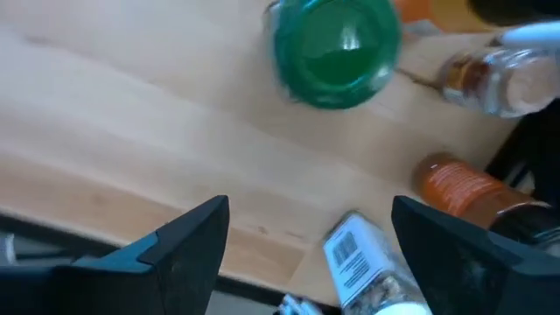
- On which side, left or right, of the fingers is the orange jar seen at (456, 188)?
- right
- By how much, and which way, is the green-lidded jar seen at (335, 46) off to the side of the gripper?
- 0.8 centimetres right
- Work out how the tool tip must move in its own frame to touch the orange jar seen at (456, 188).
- 10.5 centimetres right / 3.1 centimetres down / 7.6 centimetres forward
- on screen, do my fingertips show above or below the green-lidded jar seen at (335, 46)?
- below
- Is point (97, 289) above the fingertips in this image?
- no
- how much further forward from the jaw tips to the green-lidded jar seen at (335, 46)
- 1.6 centimetres
